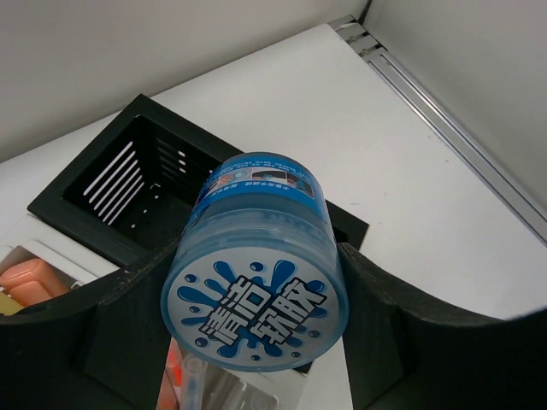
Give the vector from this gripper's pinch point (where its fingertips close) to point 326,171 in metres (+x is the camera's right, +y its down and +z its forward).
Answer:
(0.072, -0.063, 0.247)

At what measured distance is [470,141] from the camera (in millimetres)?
492

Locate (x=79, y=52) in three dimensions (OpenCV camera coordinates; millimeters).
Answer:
(-172, -142, 298)

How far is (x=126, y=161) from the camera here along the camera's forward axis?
24.6cm

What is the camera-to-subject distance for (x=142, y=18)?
31.2 centimetres

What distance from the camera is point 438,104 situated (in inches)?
20.07

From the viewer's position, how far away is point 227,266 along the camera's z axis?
3.53 inches

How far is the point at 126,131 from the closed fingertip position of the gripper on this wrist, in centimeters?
13.8

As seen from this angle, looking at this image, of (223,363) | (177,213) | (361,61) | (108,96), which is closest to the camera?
(223,363)

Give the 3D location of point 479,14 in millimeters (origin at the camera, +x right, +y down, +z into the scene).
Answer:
(286, -266, 450)

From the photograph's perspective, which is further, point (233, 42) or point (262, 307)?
point (233, 42)

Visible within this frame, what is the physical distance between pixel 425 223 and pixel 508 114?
0.249 metres

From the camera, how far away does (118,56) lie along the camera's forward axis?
0.328 m

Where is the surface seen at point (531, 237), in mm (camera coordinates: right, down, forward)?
(336, 34, 424)

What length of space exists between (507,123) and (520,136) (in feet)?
0.089

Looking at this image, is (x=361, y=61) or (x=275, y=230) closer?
(x=275, y=230)

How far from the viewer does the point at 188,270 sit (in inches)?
3.56

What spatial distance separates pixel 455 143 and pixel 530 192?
16.4 cm

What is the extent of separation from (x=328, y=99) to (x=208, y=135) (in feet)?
0.842

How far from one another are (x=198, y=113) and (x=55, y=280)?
0.259 meters

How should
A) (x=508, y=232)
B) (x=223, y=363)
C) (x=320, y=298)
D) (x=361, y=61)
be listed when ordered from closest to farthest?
(x=320, y=298)
(x=223, y=363)
(x=508, y=232)
(x=361, y=61)

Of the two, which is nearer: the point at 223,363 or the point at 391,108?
the point at 223,363

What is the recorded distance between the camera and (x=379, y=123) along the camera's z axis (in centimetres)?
44.3

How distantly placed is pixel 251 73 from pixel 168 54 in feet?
0.355

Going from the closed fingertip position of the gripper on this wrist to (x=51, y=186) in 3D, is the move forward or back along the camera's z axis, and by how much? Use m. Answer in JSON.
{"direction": "forward", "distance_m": 0.047}

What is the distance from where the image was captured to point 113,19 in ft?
0.965

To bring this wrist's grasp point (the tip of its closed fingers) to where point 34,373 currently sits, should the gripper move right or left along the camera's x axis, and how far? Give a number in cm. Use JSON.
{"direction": "left", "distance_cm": 1.9}
